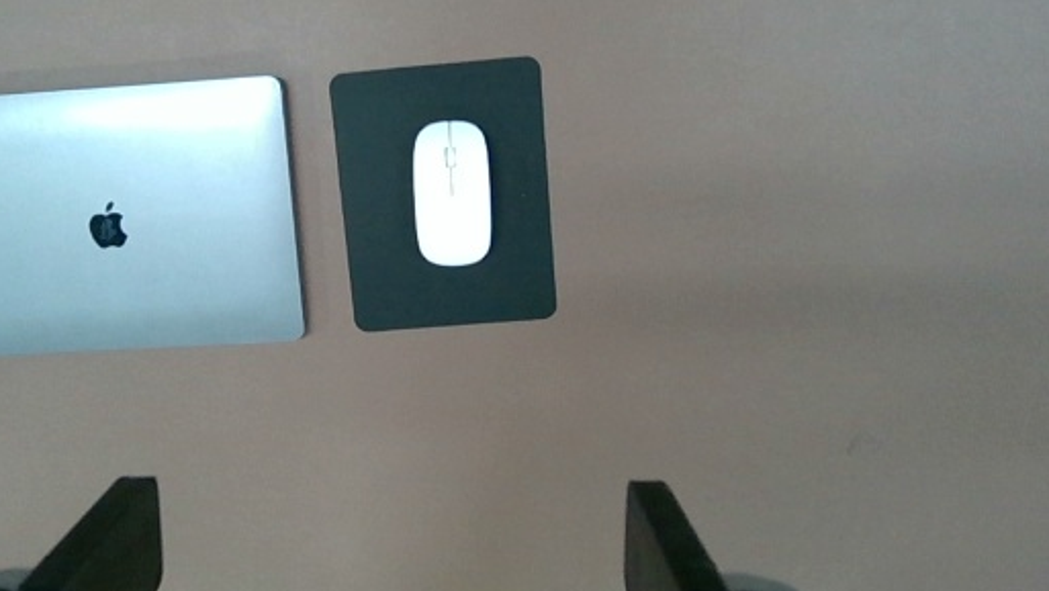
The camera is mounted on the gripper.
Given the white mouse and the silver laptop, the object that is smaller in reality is the white mouse.
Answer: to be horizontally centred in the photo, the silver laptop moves right.
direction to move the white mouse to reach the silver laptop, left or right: left
